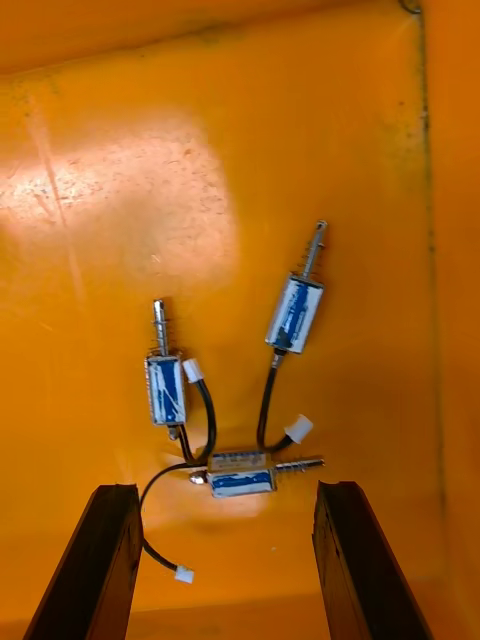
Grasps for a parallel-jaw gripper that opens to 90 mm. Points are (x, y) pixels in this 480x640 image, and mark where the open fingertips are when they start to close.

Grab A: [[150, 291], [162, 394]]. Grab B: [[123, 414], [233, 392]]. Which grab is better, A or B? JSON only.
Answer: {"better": "B", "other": "finger_hits_object"}

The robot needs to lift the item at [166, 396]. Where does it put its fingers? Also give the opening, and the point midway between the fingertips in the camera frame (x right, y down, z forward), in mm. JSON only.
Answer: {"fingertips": [[132, 379], [215, 378]], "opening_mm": 38, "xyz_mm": [-26, 31, 177]}

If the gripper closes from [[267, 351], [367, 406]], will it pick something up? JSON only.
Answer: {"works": false, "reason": "finger_hits_object"}

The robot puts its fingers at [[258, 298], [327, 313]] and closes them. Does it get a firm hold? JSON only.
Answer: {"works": true}

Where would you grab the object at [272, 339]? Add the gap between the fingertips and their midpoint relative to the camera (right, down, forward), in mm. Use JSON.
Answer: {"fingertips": [[245, 307], [329, 332]], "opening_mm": 38, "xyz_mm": [25, 4, 170]}

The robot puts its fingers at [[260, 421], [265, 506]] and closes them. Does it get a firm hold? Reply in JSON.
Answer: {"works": true}

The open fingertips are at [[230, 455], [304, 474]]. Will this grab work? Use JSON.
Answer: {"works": false, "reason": "finger_hits_object"}

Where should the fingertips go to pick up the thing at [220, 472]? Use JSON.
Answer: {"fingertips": [[260, 426], [271, 499]]}

